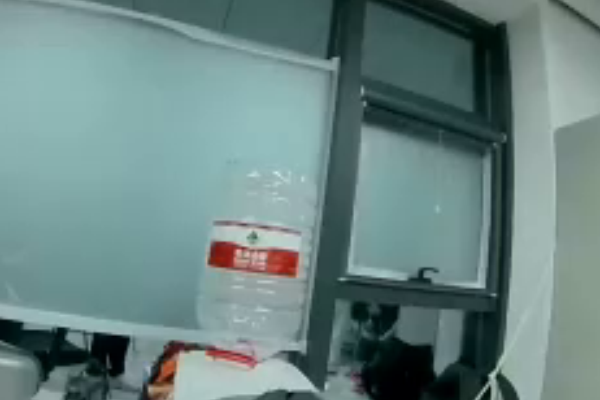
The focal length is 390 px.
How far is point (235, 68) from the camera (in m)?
1.522
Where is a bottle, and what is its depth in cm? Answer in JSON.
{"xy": [250, 297], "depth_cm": 77.3}
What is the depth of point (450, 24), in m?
1.965
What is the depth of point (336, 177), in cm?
150.9
